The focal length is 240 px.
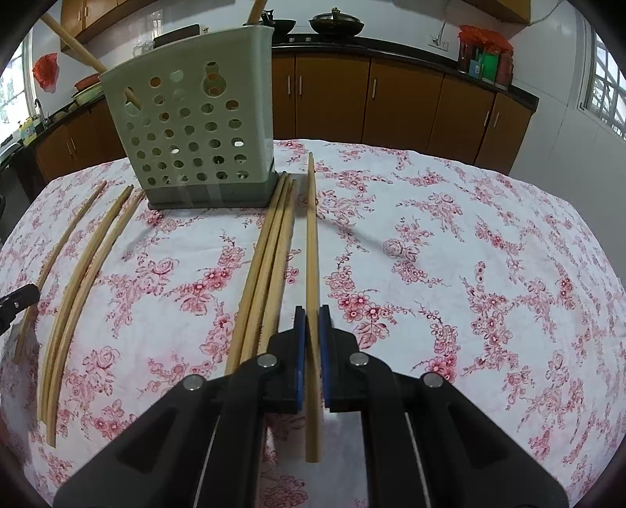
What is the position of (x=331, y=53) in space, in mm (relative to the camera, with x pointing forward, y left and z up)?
(893, -104, 1017)

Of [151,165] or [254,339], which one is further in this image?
[151,165]

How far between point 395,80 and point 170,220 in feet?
4.33

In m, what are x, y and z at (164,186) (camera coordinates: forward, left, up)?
(0.182, 0.133, 0.062)

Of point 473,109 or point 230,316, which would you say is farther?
point 473,109

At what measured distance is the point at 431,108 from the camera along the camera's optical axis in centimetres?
105.7

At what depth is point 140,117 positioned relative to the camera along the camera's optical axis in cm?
12.6

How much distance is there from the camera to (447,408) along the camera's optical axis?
51mm

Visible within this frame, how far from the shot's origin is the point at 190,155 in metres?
0.16

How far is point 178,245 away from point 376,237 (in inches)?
6.13

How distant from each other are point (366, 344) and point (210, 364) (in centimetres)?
8.7

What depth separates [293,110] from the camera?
45.28 inches

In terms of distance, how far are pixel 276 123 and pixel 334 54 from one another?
52.2cm

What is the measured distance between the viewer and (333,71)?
969 millimetres

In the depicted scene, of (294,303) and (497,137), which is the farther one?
(497,137)

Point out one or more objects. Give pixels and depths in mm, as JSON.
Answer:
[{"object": "holder", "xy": [192, 136], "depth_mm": 147}]

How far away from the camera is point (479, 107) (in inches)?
38.39

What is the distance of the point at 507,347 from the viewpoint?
11.6 centimetres
